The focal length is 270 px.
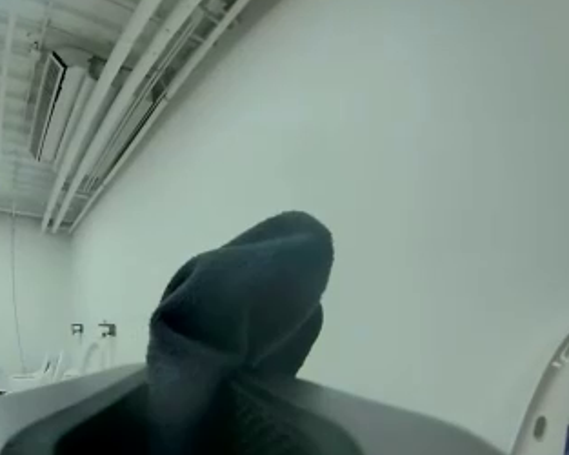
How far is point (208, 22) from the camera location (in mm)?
1245

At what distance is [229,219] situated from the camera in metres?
1.092

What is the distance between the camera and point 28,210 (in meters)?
2.602

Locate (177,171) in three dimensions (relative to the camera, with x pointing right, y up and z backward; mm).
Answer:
(-578, 316, -1423)

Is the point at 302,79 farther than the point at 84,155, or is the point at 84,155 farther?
the point at 84,155

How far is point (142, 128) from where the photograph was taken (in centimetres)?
166.7

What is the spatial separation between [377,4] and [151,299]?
66.10 inches

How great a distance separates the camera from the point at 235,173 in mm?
1112

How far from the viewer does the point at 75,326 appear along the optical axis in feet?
7.472

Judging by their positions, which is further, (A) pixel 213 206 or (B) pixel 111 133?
(B) pixel 111 133

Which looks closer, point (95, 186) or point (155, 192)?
point (155, 192)

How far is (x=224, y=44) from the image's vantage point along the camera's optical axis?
1.326 meters

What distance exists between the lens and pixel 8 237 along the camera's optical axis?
2415 mm

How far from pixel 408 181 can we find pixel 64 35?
1.998 meters

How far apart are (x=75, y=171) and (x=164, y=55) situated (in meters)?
1.565

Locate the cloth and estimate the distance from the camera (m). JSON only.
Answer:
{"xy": [226, 357], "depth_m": 0.091}

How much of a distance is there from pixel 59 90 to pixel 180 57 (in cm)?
84.5

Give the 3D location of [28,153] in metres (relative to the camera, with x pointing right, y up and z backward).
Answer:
(-2.479, 0.792, -1.892)
